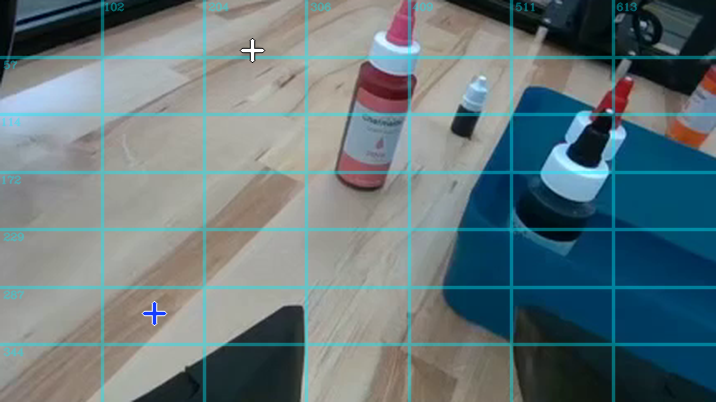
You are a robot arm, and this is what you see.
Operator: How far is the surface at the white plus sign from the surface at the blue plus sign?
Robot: 297 mm
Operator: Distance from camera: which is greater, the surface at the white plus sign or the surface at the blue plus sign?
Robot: the surface at the white plus sign
